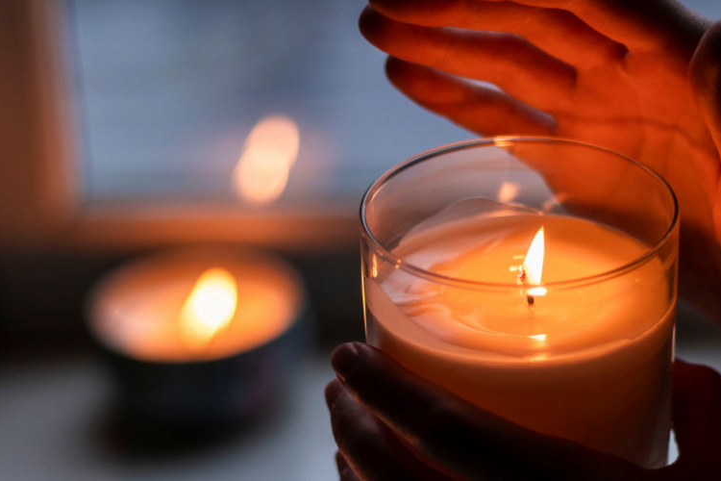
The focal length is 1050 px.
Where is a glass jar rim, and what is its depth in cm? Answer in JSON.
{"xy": [509, 286], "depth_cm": 24.8}
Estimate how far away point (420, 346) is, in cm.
26.6
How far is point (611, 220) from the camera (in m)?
0.33
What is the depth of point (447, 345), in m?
0.26
